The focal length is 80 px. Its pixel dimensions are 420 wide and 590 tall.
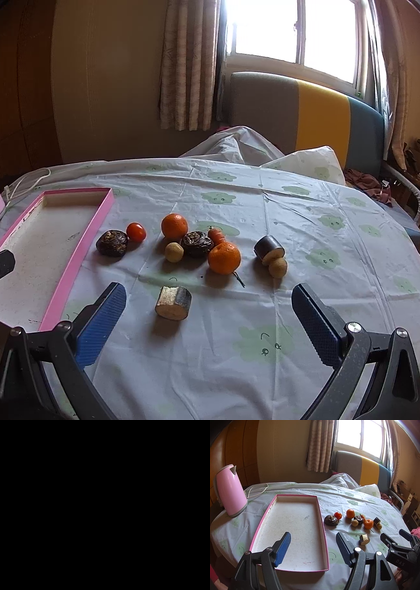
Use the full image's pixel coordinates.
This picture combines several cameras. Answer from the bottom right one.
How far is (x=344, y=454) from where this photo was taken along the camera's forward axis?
840 millimetres

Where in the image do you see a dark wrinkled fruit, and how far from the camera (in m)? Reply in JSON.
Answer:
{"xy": [331, 520], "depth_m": 0.255}

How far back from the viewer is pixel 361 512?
341mm

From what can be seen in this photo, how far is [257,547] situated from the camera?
6.57 inches

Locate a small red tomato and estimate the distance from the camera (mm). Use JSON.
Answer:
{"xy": [338, 515], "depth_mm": 282}

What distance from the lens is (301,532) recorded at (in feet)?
0.763

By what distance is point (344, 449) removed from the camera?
0.906 m

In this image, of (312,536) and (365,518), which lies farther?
(365,518)

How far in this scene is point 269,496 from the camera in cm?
37.2

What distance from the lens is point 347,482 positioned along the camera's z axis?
2.595ft

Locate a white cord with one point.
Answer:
[263, 491]

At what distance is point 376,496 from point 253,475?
191.3cm

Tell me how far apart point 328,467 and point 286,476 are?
2.426 feet

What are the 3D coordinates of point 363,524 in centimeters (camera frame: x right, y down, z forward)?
(20.6, 5.6, 28.0)

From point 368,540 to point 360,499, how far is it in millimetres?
314

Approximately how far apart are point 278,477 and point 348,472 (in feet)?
3.915

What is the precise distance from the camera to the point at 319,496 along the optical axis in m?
0.410

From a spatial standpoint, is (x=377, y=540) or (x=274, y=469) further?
(x=274, y=469)

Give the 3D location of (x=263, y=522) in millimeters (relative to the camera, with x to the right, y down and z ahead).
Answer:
(-159, 35, 221)

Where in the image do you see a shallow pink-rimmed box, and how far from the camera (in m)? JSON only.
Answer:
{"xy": [321, 524], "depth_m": 0.235}

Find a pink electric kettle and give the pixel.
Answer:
(229, 490)

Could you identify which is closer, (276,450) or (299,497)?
(299,497)
